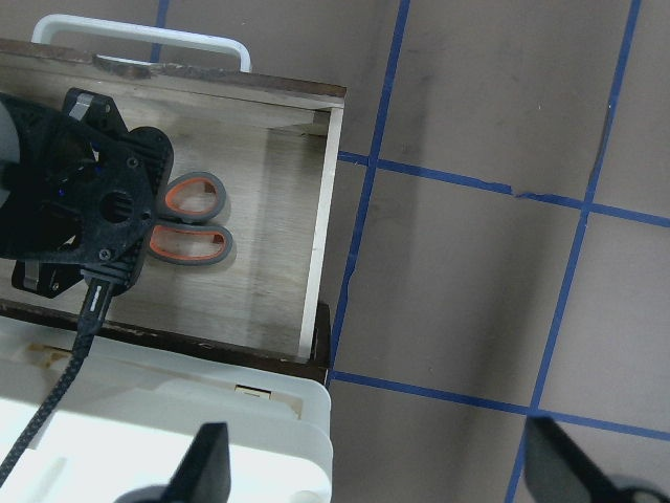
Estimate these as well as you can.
the spot at 619,269 depth from viewpoint: 54cm
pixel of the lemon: Not in this picture
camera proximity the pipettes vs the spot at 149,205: Not in this picture
distance between the spot at 560,370 and the spot at 153,200: 49cm
scissors in view: Yes
